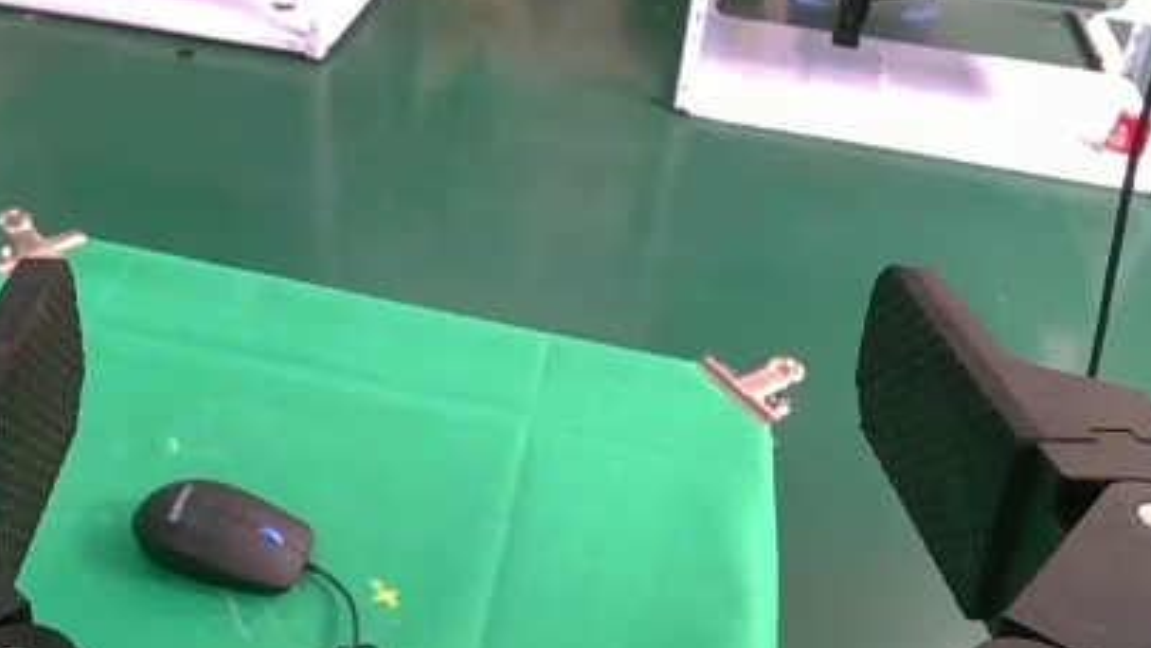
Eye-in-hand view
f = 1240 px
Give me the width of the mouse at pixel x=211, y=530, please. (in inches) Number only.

2.1

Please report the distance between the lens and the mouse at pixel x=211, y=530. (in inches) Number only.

28.0

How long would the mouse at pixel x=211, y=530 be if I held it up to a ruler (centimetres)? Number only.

10.3

